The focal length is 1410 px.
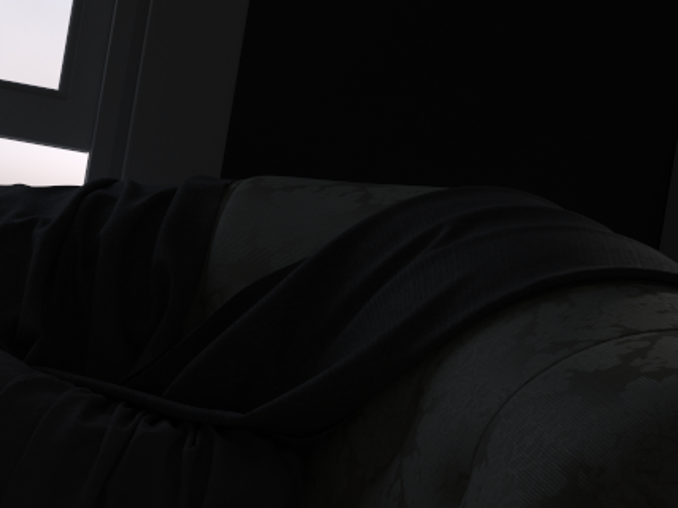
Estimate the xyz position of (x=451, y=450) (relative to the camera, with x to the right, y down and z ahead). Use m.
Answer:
(0.11, 0.19, 1.40)

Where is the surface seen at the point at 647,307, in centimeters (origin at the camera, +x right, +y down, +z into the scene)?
(30, 5, 143)

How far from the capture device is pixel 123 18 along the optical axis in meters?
2.59

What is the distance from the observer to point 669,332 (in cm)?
135

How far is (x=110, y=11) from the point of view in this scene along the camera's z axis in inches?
104

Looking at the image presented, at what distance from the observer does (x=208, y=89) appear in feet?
8.52

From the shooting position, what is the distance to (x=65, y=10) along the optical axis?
8.68 feet

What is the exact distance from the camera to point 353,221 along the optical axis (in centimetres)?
183

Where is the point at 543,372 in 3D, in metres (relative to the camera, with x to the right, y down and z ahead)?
(0.19, 0.11, 1.35)

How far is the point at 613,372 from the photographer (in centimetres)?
126

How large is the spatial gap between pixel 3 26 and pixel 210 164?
0.47m

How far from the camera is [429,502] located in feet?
4.58

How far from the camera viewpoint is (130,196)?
2.02 metres
